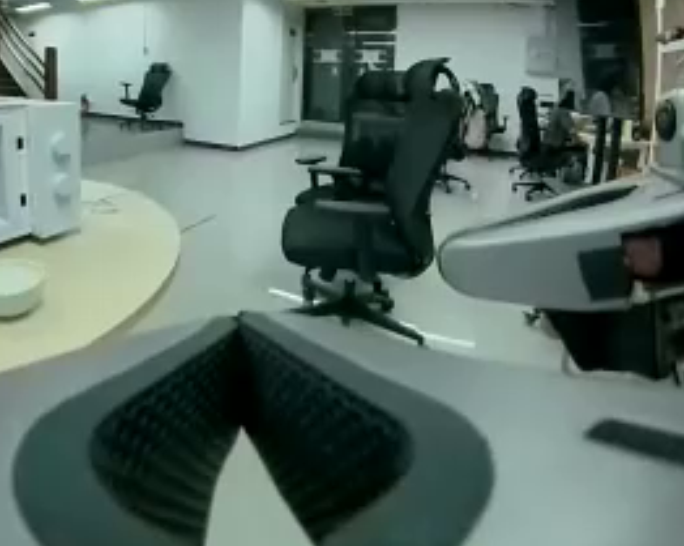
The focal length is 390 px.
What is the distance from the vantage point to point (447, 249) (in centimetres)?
17.3

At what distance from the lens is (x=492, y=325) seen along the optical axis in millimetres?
2079

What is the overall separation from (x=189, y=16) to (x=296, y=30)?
161.4cm

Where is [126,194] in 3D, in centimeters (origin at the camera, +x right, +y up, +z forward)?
(-55.5, 17.7, 91.5)

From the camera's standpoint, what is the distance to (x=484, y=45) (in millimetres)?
4828

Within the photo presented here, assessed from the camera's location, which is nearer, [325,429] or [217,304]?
[325,429]

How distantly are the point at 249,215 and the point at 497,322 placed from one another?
1.93 metres

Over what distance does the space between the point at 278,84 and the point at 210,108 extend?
3.539ft

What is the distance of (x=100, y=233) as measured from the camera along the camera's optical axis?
681 mm

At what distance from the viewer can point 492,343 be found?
1.95 meters

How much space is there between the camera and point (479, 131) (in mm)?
4387

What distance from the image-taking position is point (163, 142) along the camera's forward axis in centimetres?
500.2

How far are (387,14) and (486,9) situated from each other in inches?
55.09

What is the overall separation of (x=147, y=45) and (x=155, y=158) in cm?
190.7

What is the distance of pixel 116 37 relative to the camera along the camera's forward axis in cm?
443.6

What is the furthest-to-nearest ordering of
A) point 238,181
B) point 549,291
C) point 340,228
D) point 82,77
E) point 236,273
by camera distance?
1. point 82,77
2. point 238,181
3. point 236,273
4. point 340,228
5. point 549,291

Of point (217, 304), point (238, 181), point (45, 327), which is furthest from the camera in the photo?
point (238, 181)

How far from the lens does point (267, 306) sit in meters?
2.01

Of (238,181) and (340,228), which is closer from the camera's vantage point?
(340,228)

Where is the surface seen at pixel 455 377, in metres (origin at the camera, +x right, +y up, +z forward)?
(0.023, -0.022, 0.086)

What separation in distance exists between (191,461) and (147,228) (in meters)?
0.75

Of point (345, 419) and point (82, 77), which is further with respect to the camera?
point (82, 77)

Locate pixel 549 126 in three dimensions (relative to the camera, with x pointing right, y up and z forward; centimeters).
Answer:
(220.2, 133.4, 383.9)
